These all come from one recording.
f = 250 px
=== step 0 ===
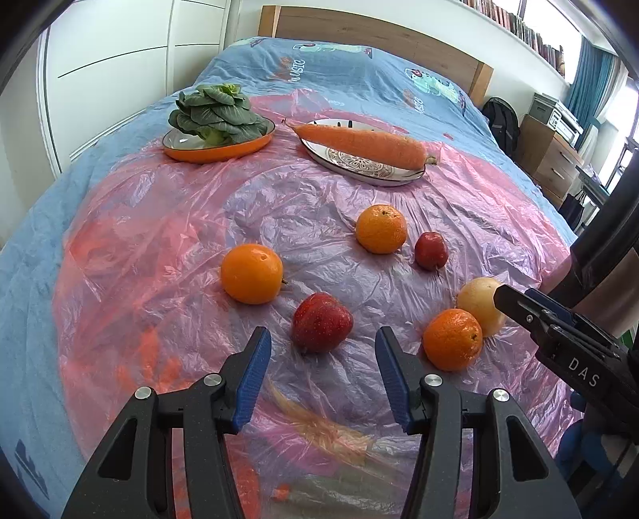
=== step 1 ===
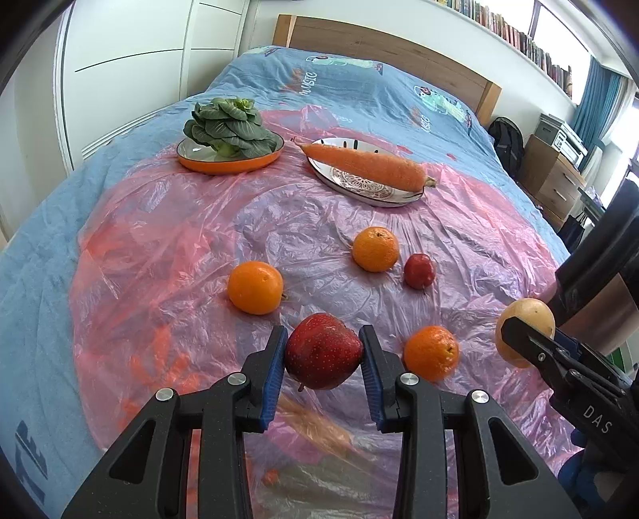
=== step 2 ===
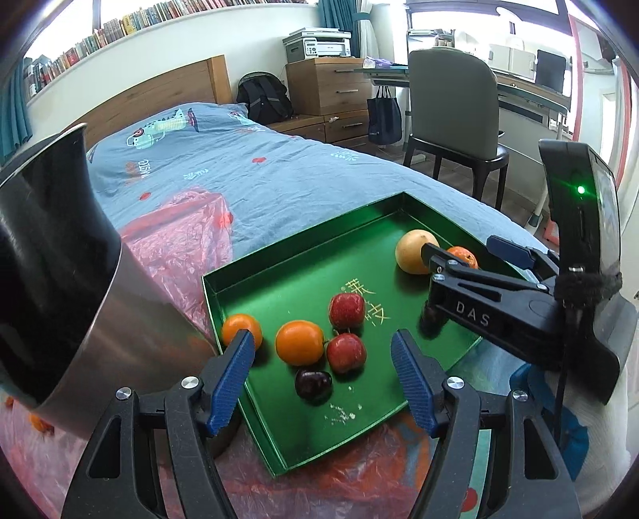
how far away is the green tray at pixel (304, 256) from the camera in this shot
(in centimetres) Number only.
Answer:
30.4
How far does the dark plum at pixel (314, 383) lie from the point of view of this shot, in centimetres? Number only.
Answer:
17.3
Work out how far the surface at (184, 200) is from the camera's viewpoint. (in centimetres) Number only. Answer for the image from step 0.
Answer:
18.8
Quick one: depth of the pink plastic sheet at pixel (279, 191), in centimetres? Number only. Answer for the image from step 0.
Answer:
22.8
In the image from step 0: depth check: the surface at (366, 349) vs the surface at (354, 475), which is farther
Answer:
surface at (366, 349)
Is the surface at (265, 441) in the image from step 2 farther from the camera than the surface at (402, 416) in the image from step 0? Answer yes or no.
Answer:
Yes.
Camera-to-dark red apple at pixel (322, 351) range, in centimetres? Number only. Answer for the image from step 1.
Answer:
9.7
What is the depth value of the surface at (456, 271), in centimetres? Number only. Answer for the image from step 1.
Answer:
24.6
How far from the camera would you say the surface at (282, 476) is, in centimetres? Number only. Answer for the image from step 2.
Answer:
13.0
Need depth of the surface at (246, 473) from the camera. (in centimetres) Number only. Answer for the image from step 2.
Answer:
13.7
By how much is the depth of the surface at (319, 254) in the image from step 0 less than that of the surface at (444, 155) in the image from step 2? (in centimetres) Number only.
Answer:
66.8
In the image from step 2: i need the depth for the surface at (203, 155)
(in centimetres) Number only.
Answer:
76.1
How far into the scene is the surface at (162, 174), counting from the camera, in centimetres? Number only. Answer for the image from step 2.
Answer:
68.6
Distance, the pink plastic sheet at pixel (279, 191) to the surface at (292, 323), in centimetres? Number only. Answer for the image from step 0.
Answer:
14.0
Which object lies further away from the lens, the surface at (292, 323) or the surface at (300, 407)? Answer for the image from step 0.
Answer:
surface at (292, 323)
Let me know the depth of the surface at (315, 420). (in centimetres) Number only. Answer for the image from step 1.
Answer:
13.5
